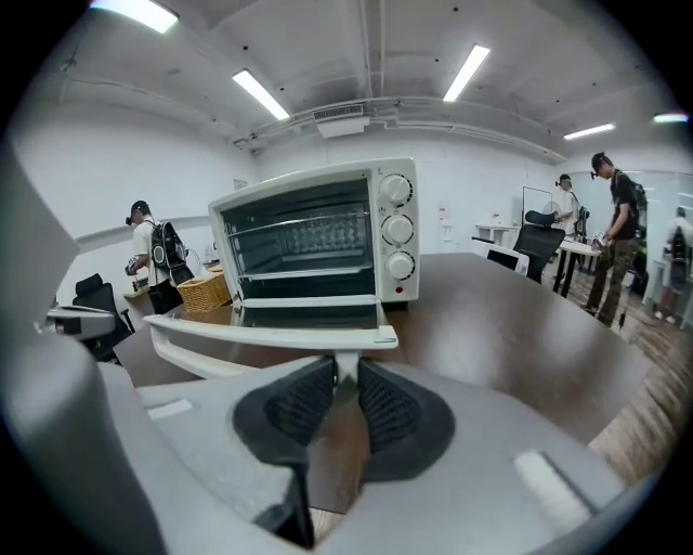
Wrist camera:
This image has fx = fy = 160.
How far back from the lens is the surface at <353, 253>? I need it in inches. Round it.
Close to 19 in.
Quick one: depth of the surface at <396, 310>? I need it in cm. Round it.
Roughly 32 cm.
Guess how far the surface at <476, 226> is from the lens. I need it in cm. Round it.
316 cm from the camera.
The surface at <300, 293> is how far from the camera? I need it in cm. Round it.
Roughly 35 cm from the viewpoint.
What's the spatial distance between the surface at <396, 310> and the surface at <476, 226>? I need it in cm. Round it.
~426 cm
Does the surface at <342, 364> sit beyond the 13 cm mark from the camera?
no
